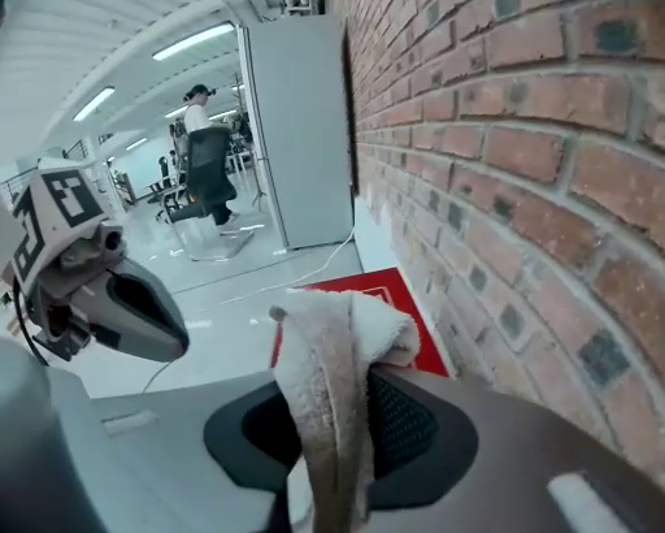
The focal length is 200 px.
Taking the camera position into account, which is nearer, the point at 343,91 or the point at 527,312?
the point at 527,312

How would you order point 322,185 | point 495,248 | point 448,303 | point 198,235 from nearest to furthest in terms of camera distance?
point 495,248, point 448,303, point 322,185, point 198,235

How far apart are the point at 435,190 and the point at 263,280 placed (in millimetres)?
1131

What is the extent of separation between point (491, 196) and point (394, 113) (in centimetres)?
43.1

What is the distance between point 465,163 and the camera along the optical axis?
9.24 inches

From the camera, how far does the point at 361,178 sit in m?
1.12

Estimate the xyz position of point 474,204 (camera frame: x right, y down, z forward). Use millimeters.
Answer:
(203, -90, 235)

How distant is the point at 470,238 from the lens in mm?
256

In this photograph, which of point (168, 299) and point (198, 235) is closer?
point (168, 299)

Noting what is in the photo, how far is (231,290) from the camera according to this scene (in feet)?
3.89

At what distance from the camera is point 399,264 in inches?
24.73

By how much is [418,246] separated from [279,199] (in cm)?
105.5

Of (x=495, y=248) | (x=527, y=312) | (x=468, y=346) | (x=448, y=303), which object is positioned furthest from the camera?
(x=448, y=303)

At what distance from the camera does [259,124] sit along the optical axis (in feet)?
3.21

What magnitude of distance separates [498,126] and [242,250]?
5.717 ft

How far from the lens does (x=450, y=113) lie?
0.777 ft

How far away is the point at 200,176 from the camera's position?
4.132 feet

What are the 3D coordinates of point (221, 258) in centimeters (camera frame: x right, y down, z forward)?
(-92.4, -7.0, 153.6)

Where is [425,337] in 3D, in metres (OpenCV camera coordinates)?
(0.102, 0.079, 0.197)

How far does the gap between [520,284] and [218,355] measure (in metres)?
1.06

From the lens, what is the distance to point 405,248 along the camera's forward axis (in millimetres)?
555

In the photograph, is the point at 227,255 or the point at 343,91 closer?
the point at 343,91

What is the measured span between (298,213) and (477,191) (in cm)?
121.6
